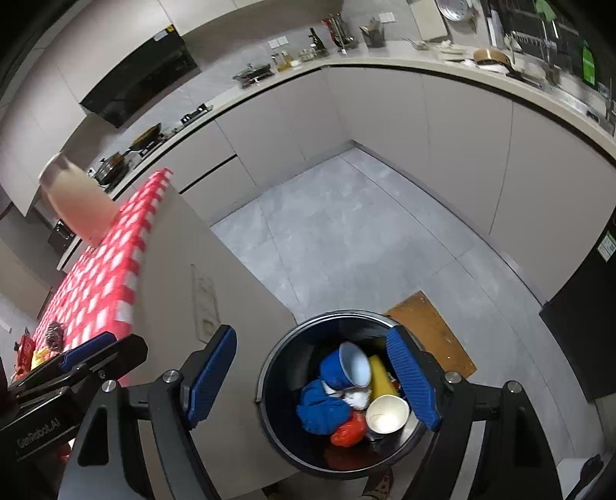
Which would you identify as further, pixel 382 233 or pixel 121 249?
pixel 382 233

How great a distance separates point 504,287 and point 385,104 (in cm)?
111.6

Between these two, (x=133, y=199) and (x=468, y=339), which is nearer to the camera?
(x=133, y=199)

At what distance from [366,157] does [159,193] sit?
1.61m

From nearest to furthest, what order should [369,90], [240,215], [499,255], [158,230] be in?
[158,230], [499,255], [369,90], [240,215]

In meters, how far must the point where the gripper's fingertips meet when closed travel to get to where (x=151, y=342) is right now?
0.24

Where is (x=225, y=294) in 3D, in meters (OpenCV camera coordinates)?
(-0.208, 0.073, 0.547)

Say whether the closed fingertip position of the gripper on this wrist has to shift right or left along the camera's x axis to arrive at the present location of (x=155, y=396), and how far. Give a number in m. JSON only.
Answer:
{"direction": "left", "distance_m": 0.053}

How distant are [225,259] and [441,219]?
1109 mm

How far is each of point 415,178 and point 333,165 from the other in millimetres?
714

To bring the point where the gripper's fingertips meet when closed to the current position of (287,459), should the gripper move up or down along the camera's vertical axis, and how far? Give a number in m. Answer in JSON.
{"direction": "down", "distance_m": 0.218}

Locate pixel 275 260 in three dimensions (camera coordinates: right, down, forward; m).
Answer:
(-0.208, -0.020, 1.393)

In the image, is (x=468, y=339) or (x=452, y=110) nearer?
(x=452, y=110)

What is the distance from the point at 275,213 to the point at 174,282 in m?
1.34

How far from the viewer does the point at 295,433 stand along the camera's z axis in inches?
11.93

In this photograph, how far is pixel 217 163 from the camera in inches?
59.15

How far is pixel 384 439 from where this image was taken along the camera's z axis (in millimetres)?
293

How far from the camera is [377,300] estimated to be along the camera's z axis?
1038mm

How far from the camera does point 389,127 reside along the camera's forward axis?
1157mm

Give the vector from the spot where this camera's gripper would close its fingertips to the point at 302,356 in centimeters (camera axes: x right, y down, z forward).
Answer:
(-1.4, 11.6, 24.1)

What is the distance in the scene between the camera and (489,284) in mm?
855

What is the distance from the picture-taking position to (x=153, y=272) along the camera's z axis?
1.040 feet

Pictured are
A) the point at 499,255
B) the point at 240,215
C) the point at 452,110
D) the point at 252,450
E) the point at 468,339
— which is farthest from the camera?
the point at 240,215

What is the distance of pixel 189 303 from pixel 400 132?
4.234 feet

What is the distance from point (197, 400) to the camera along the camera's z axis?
63 mm

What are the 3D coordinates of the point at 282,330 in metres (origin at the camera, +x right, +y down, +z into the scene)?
(-0.103, 0.243, 0.842)

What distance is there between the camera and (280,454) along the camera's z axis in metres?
0.24
